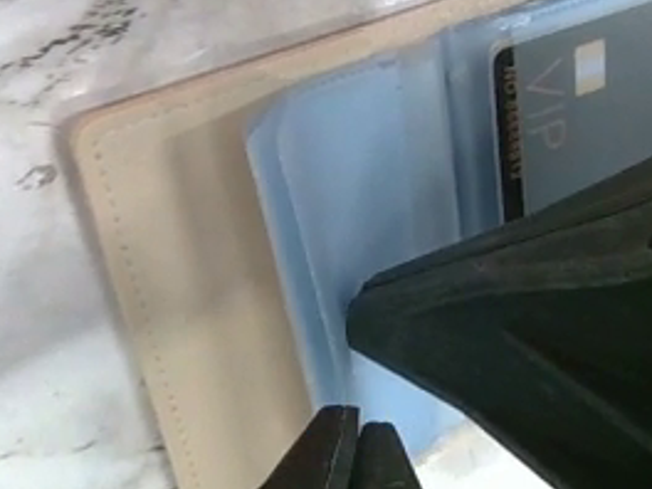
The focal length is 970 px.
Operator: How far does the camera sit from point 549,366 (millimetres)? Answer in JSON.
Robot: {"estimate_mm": 162}
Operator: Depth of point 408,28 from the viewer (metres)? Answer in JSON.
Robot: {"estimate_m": 0.193}
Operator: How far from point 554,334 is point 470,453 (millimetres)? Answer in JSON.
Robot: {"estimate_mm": 92}
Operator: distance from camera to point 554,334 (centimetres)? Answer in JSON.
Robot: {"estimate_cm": 16.1}
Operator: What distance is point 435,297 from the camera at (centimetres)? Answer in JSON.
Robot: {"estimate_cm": 17.4}
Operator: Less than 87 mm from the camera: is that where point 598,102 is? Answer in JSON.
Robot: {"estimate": false}
